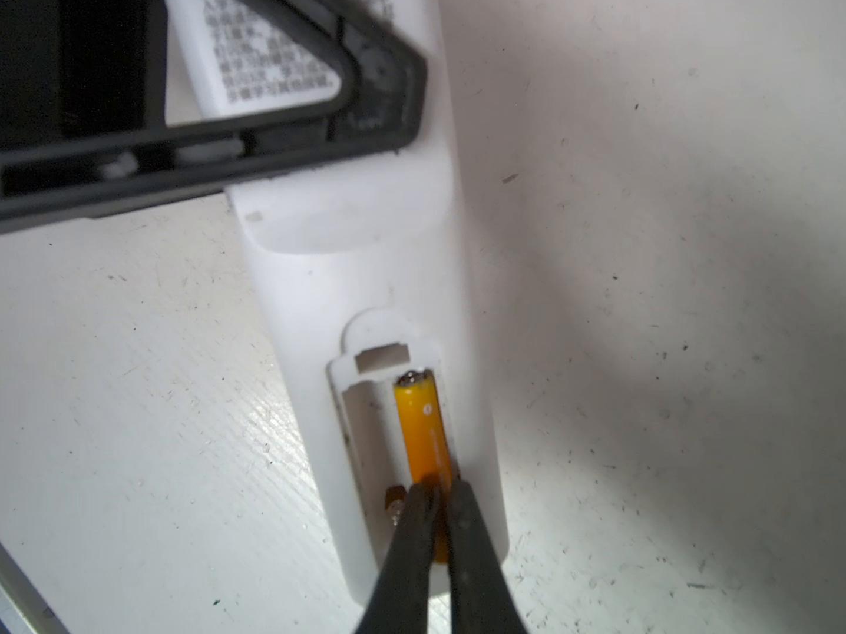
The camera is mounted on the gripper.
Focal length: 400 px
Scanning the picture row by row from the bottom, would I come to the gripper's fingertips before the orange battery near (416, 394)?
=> yes
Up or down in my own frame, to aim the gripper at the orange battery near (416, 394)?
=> up
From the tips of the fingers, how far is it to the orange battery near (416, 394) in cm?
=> about 2.6 centimeters
